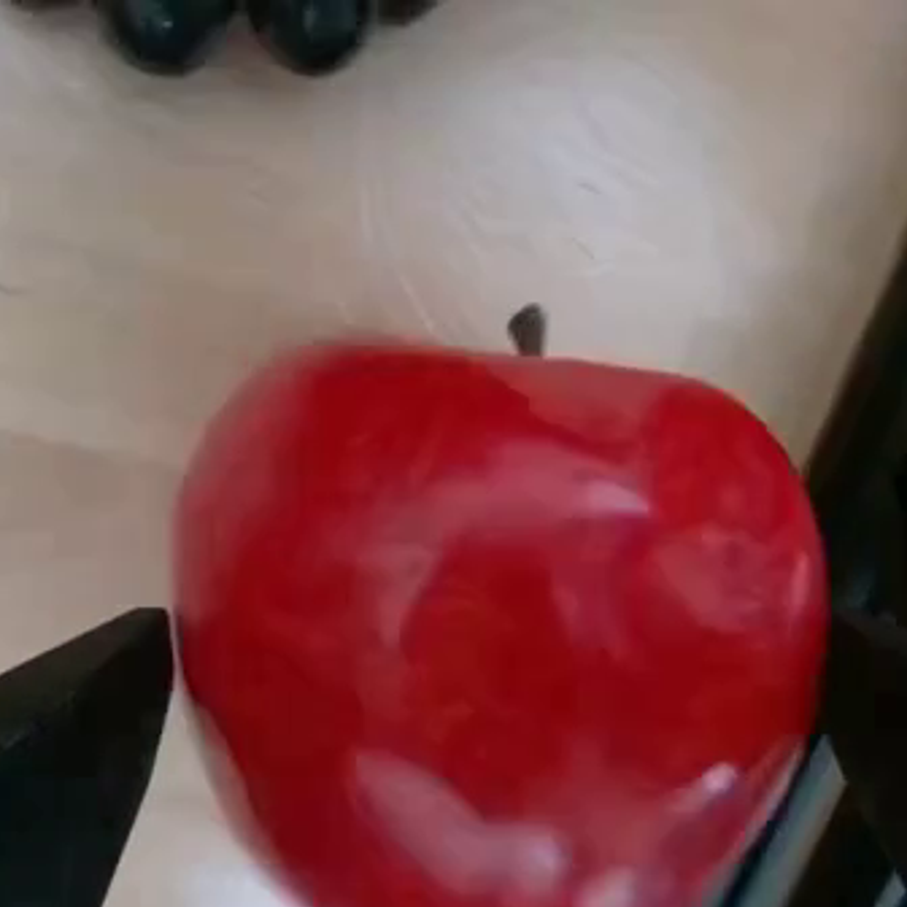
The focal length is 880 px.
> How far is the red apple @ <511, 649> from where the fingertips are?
2.5 cm
